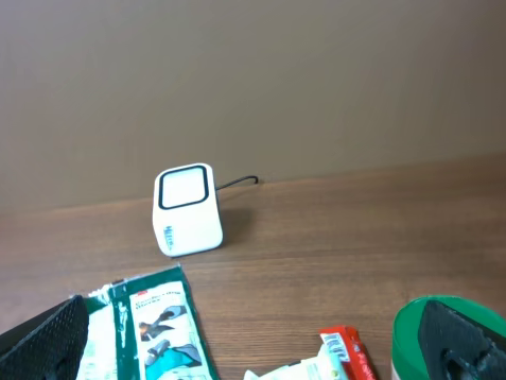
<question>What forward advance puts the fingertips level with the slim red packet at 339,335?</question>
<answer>The slim red packet at 339,335: 14.6 centimeters.</answer>
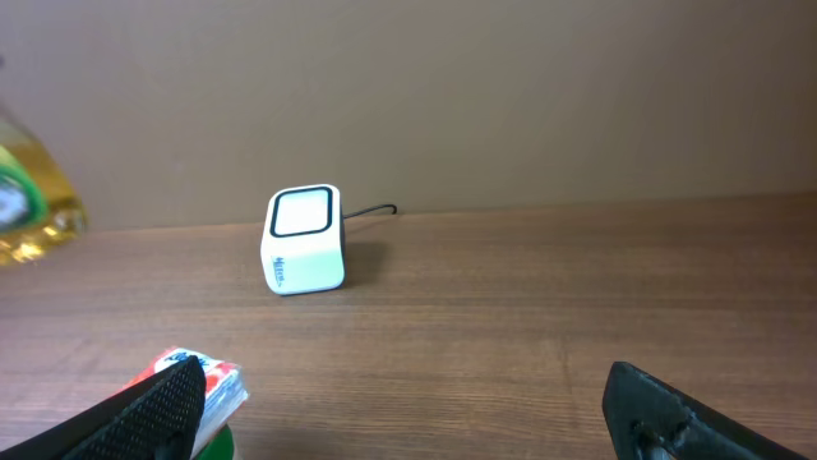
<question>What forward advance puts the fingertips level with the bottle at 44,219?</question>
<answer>The bottle at 44,219: 15.2 centimeters.</answer>
